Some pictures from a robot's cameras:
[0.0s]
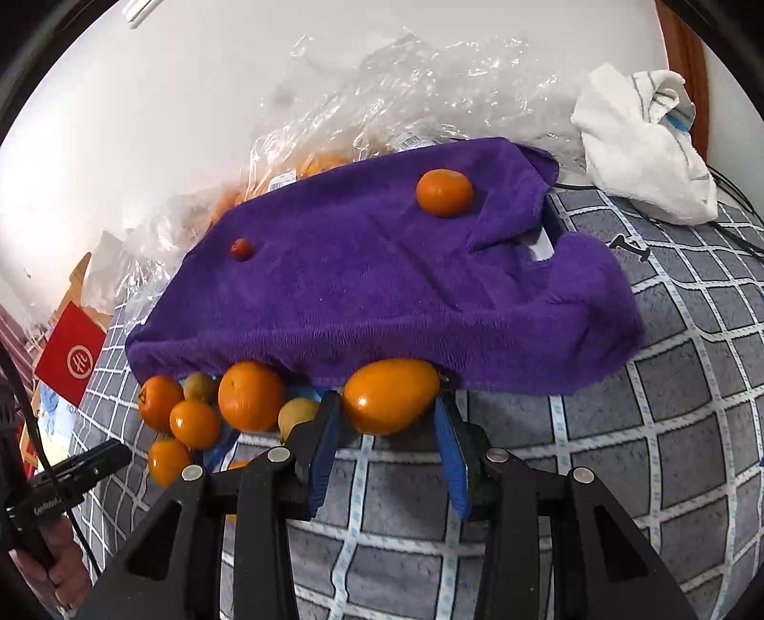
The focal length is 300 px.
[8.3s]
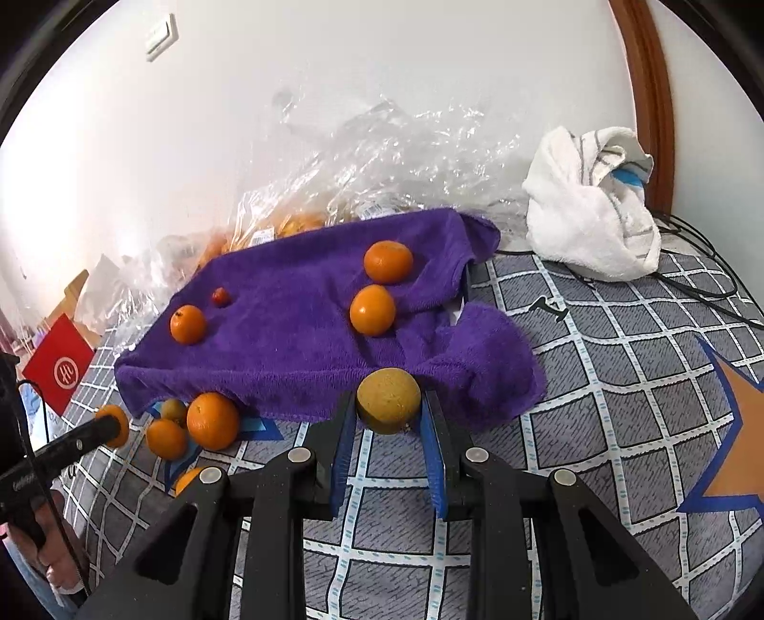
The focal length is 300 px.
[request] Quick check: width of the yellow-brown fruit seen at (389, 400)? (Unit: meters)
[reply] 0.025 m
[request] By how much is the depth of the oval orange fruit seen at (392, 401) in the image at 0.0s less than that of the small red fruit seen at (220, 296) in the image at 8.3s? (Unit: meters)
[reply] 0.188 m
